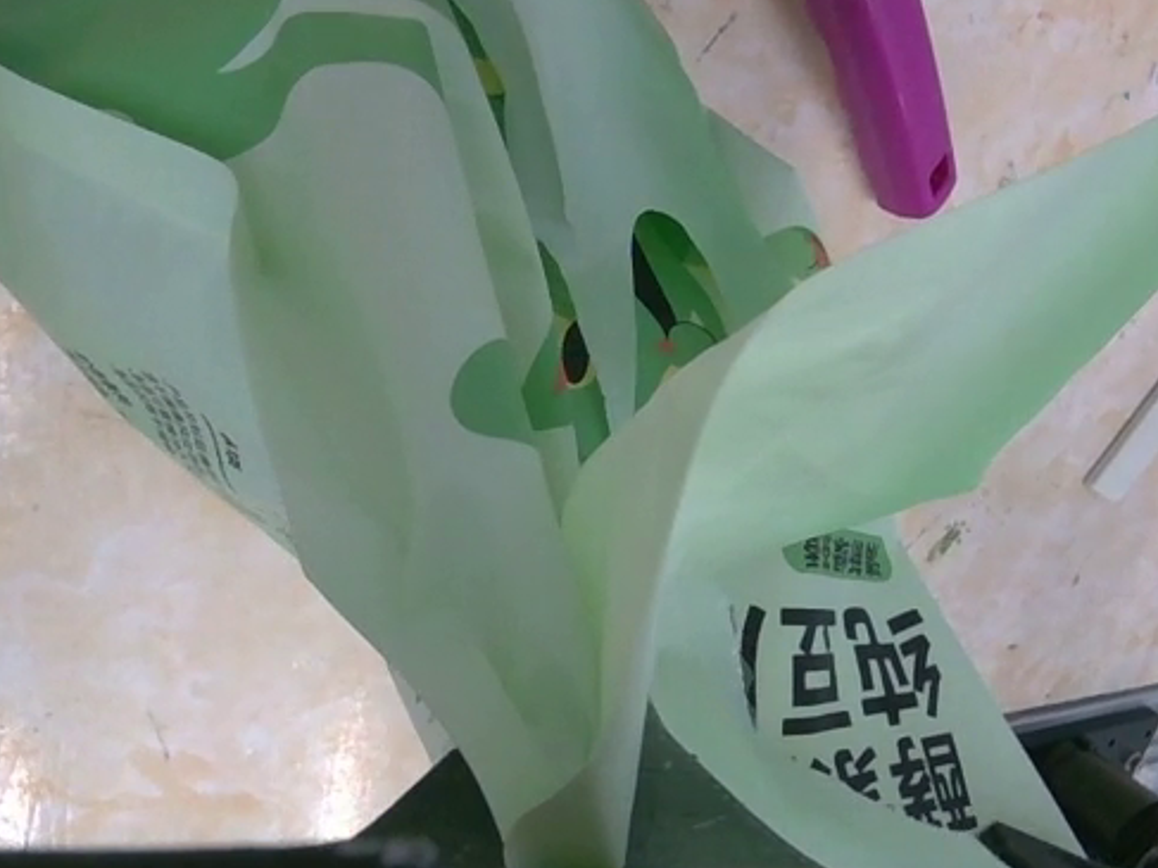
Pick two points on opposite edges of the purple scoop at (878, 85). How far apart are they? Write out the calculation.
True size ≈ 2.7 cm
Endpoints: (843, 98), (935, 67)
Size in pixels = √((935 - 843)² + (98 - 67)²) = 97 px
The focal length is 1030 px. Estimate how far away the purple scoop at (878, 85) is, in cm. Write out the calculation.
Depth = focal length · true size / size in pixels = 1030 · 2.7 / 97 = 28.7 cm
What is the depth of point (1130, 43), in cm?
37.5
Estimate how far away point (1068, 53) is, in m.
0.36
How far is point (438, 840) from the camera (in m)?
0.08
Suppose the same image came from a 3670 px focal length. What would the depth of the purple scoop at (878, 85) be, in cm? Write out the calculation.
Depth = focal length · true size / size in pixels = 3670 · 2.7 / 97 = 102.2 cm
